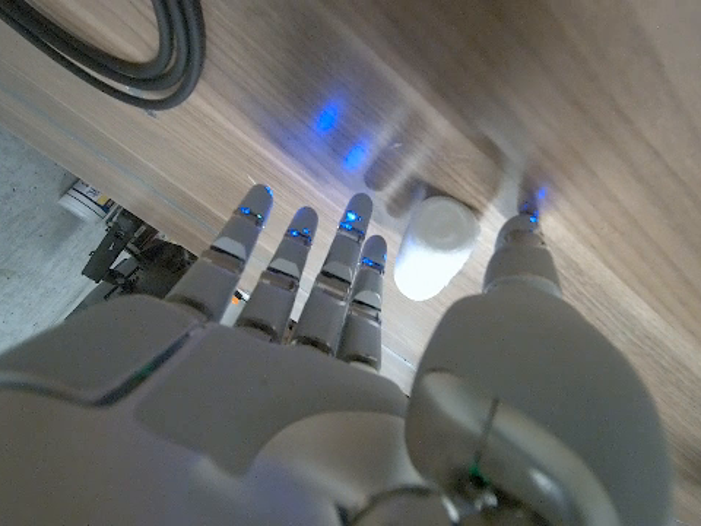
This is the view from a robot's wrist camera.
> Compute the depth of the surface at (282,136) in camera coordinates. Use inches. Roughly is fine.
7
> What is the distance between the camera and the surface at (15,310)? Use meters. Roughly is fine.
1.13
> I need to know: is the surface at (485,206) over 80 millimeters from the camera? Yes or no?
yes
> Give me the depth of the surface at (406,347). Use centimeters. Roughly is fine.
45
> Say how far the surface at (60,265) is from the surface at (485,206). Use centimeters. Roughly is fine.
152
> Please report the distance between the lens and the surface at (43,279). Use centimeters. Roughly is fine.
116
